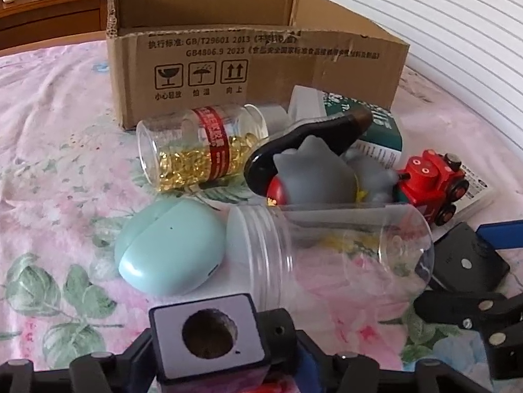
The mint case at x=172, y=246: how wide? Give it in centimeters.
roughly 4.9 centimeters

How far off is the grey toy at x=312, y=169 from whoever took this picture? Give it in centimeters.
roughly 18.3 centimeters

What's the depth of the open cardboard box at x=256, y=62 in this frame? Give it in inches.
roughly 10.0 inches

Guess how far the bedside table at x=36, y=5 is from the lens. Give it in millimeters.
roughly 828 millimeters

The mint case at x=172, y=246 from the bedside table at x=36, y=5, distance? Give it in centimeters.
roughly 108.1 centimeters

